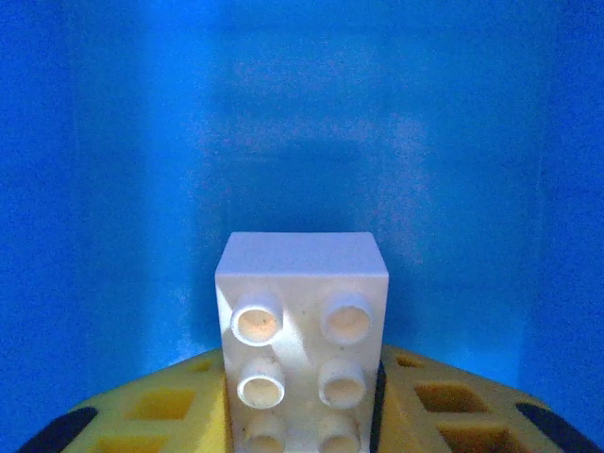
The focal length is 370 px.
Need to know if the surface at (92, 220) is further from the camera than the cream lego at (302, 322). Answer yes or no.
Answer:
yes
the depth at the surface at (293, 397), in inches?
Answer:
3.0 in
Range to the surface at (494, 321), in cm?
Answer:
10.3 cm
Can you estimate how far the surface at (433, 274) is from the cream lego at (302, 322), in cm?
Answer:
4.8 cm
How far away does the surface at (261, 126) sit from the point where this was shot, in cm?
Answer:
9.8 cm
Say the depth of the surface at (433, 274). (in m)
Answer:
0.102 m
